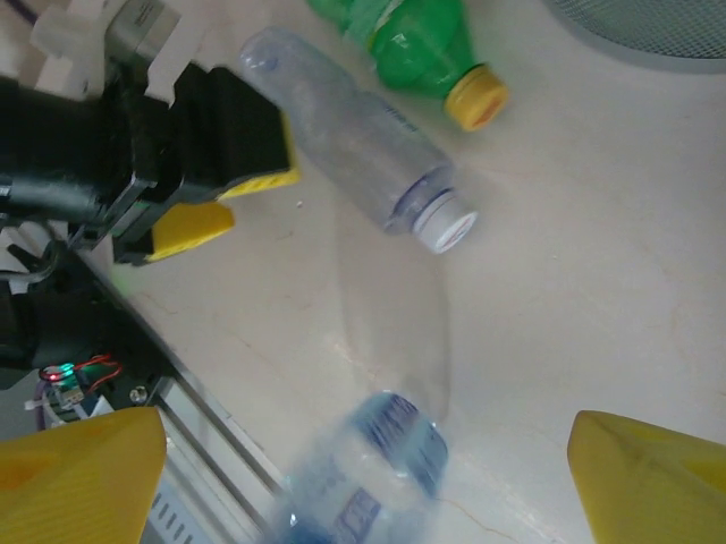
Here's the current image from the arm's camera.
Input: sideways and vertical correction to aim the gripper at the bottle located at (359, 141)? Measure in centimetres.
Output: 0.4 centimetres to the left, then 2.6 centimetres up
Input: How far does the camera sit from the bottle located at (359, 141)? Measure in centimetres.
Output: about 24.8 centimetres
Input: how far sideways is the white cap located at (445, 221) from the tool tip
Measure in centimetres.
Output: 4.2 centimetres to the right
